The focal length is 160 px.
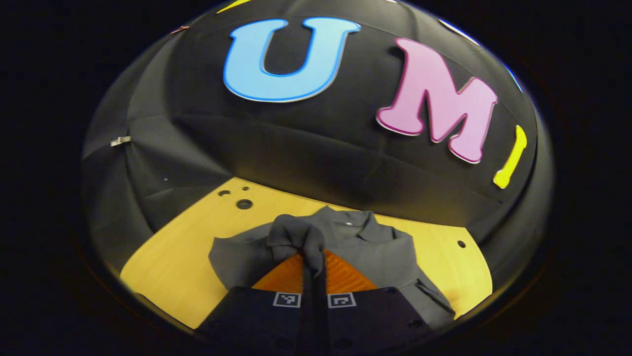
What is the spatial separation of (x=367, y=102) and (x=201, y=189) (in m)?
0.686

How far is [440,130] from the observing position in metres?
0.274

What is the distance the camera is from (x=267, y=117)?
355 mm

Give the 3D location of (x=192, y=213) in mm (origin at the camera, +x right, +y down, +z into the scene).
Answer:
(-379, 109, 367)

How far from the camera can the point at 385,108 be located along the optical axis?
0.935 ft

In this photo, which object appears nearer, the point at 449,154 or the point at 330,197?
the point at 449,154

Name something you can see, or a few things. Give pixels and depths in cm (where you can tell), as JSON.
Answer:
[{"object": "garment", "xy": [375, 247], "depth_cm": 34.9}, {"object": "wooden counter", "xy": [187, 257]}]

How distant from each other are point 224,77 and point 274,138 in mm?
255

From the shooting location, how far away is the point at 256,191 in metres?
0.533

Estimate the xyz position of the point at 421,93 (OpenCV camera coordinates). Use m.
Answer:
(0.233, -0.222, 0.236)

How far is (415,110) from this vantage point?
0.265 m

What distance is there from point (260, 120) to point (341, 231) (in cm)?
39.5

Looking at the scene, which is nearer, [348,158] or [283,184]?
[348,158]

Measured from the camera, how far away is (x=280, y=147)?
408mm

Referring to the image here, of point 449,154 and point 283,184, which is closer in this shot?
point 449,154

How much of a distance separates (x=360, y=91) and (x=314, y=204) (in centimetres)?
39.7

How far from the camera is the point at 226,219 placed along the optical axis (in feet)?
1.262

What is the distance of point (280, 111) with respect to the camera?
33.9 cm
